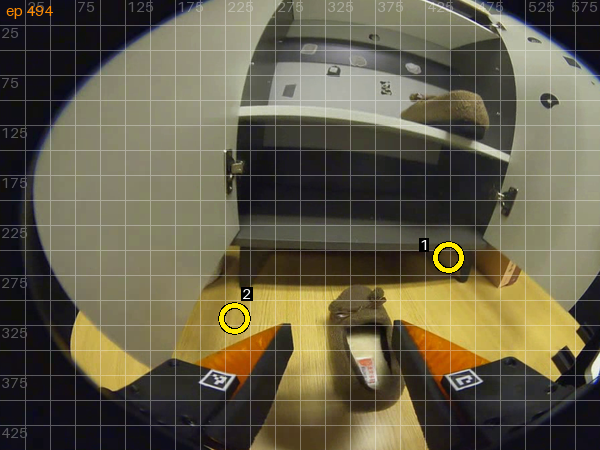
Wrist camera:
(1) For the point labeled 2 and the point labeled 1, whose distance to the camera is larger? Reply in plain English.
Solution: The point labeled 1, it's more distant.
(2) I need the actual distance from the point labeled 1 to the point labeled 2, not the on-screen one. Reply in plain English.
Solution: 54.1 centimetres or so.
